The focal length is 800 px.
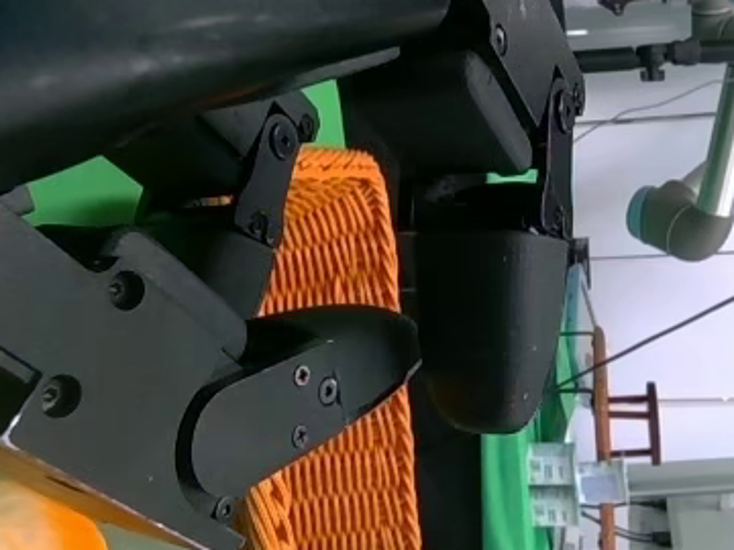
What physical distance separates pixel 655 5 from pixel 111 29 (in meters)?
1.42

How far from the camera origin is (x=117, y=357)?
9.2cm

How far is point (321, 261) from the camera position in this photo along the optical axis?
451 millimetres

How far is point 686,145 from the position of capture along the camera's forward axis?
5.653 ft

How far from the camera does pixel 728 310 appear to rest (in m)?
1.79

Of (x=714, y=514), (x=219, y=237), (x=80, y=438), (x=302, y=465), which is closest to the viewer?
(x=80, y=438)

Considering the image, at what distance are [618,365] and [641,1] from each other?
2.985ft

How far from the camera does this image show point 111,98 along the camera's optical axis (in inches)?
2.84

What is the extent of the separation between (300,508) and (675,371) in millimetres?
1586

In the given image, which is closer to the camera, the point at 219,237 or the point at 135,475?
the point at 135,475

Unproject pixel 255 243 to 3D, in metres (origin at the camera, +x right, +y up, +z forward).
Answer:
(-0.018, 0.005, 0.138)

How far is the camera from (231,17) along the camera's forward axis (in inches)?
3.03

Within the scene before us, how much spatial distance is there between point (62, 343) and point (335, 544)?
0.40m

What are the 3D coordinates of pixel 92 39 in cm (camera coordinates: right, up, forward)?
(-2.2, 2.0, 6.8)

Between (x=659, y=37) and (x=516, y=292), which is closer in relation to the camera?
(x=516, y=292)

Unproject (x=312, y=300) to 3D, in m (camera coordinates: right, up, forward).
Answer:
(-0.029, -0.014, 0.454)

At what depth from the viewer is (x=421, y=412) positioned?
3.049 feet

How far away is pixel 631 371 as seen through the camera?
1.87 m

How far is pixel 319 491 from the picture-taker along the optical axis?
45.3 cm

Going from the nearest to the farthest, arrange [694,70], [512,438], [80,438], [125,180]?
1. [80,438]
2. [125,180]
3. [512,438]
4. [694,70]

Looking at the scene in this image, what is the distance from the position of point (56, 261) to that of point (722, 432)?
199.2 centimetres

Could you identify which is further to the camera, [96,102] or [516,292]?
[516,292]
